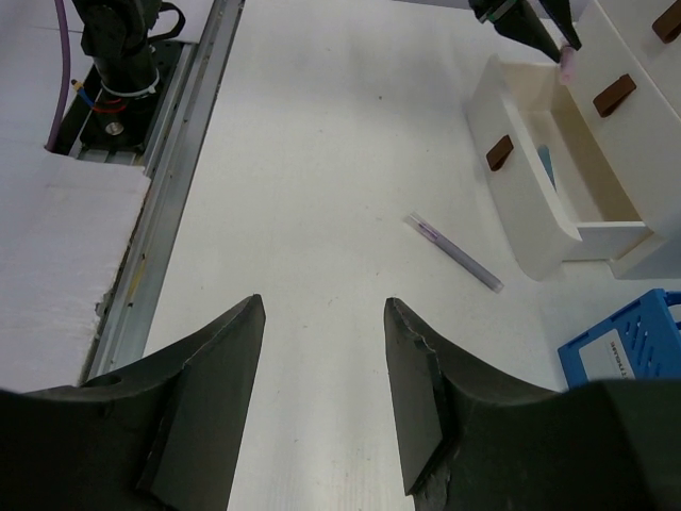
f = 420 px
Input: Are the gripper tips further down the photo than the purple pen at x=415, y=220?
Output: Yes.
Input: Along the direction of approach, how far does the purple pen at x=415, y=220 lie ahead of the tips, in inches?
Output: 9.1 in.
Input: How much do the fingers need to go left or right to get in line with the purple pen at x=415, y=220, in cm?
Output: 8.4 cm to the right.
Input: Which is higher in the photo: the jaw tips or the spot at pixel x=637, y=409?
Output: The jaw tips.
